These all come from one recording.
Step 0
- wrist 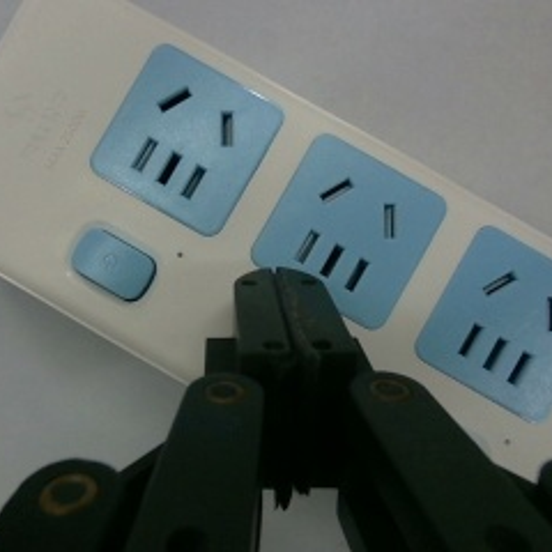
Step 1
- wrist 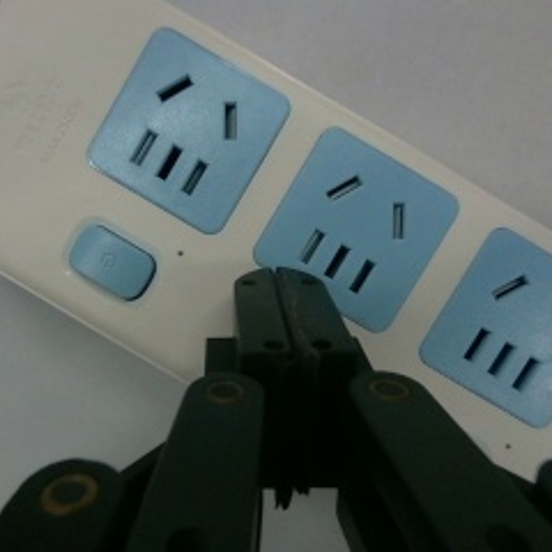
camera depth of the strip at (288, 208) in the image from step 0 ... 11.9 centimeters.
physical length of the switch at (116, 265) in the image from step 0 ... 1.9 centimeters.
